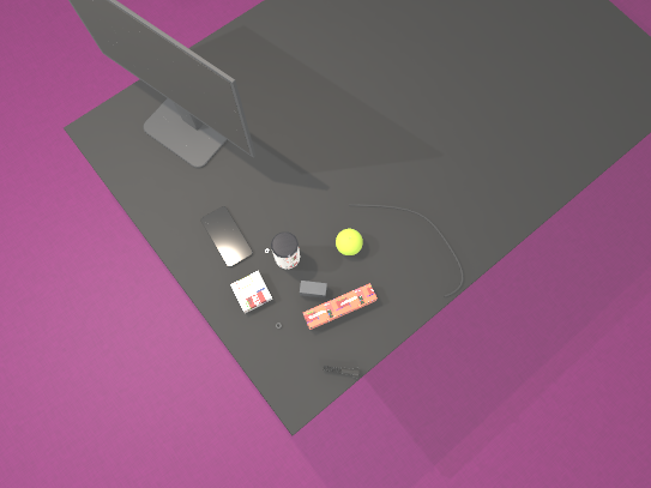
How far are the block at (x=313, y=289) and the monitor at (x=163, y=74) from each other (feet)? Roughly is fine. 2 ft
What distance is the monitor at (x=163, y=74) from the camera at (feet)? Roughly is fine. 4 ft
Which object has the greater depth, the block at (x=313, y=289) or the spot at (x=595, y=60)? the spot at (x=595, y=60)
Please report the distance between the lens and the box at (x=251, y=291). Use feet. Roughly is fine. 4 ft
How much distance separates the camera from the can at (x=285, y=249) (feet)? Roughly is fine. 4 ft
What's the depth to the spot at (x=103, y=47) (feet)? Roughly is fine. 4 ft
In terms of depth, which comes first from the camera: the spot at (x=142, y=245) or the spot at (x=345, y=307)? the spot at (x=345, y=307)
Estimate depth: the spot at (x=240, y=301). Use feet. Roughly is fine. 4 ft
